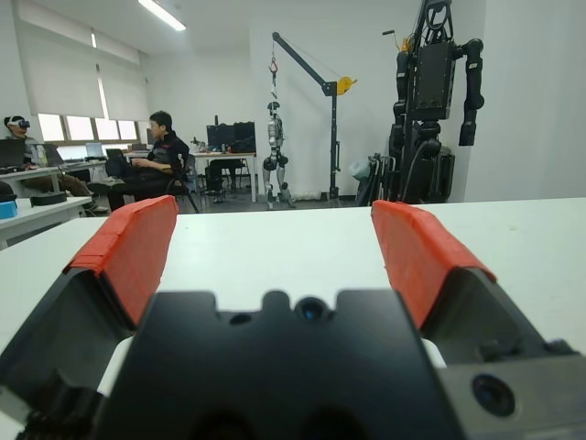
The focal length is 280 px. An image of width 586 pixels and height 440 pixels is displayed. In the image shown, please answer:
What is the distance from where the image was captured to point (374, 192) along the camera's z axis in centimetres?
256.3

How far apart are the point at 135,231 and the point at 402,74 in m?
1.989

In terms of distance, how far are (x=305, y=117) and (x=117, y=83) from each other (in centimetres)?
345.1

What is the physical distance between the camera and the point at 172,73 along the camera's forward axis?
4873 mm

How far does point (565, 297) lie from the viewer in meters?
0.282

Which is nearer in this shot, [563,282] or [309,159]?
[563,282]

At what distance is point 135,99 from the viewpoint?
4935mm

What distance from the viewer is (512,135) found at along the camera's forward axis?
7.051 ft

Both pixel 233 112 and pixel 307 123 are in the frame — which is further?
pixel 233 112

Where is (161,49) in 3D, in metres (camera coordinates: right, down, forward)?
(-1.981, -3.162, 4.771)

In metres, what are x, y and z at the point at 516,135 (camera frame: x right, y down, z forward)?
(1.905, -0.754, 2.138)

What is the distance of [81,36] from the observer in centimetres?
391.7

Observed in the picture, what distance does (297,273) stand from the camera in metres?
0.363

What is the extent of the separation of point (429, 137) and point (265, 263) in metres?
1.587

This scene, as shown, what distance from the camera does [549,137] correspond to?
2046 mm

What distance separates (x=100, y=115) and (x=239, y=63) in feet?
7.818

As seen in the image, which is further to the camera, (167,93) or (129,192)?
(167,93)
